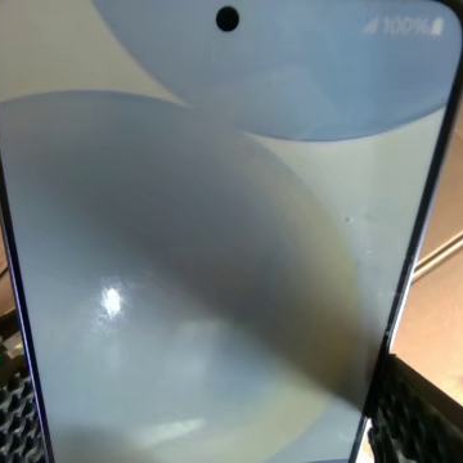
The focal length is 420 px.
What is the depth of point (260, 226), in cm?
7.9
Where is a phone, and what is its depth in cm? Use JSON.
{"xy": [216, 133], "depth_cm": 7.2}
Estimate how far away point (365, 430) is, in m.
0.10
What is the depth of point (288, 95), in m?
0.07
